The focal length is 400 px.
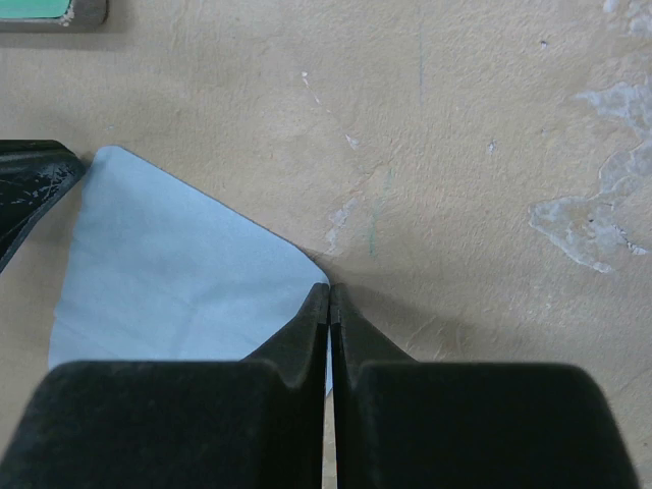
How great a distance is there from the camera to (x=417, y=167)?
0.449 ft

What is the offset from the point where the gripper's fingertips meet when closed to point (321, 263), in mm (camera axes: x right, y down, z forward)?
(-3, -11, 7)

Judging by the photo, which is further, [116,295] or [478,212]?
[116,295]

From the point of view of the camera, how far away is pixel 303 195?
150 mm

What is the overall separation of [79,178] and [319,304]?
12.5cm

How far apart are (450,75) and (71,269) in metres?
0.19

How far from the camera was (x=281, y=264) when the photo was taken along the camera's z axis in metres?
0.16

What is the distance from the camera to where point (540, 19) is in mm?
116

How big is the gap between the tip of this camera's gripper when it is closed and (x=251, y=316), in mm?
42

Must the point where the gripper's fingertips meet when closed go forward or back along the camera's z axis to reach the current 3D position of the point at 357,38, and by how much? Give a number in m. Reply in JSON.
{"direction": "back", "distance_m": 0.020}

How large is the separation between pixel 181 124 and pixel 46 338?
0.14 m

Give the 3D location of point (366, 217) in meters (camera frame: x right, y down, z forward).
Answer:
(0.012, -0.012, 0.147)

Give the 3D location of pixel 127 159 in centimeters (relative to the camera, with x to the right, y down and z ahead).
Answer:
(-8.4, -3.7, 16.4)

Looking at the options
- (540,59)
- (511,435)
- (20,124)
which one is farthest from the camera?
(20,124)

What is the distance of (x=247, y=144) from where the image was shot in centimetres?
14.9

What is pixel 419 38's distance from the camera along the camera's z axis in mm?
125

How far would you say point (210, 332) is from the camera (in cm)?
17.9

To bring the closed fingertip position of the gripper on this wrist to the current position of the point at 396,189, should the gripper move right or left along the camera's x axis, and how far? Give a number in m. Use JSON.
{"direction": "right", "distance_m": 0.024}

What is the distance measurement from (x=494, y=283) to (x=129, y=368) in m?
0.13

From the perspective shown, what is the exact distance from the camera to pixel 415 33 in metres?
0.12

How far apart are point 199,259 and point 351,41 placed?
0.10 m

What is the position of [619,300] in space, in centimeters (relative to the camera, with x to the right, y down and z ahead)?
(9.7, 1.7, 13.3)

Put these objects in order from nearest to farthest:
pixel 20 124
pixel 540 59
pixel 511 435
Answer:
pixel 511 435 < pixel 540 59 < pixel 20 124

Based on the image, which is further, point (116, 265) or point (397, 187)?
point (116, 265)

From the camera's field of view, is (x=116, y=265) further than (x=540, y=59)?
Yes

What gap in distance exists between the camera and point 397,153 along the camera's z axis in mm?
137

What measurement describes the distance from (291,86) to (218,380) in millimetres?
126
